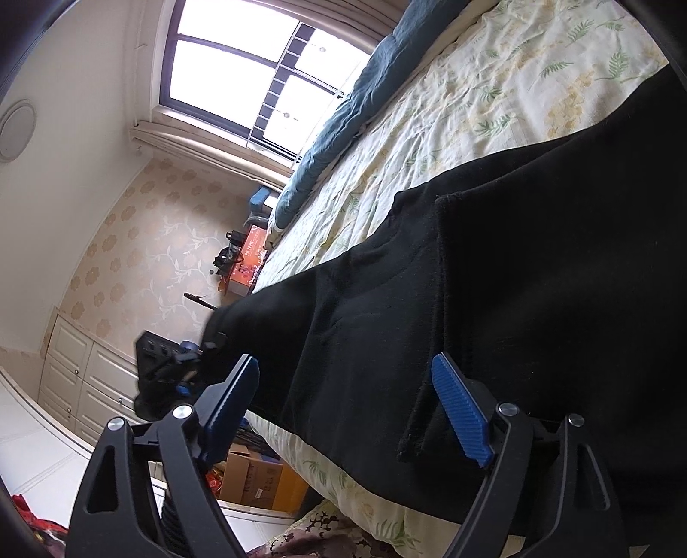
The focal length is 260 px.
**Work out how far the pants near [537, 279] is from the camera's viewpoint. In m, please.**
0.10 m.

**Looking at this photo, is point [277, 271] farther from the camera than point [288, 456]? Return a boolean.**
True

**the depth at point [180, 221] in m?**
2.20 m.

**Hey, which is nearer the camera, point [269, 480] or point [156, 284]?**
Point [269, 480].

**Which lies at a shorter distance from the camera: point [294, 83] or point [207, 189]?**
Point [294, 83].

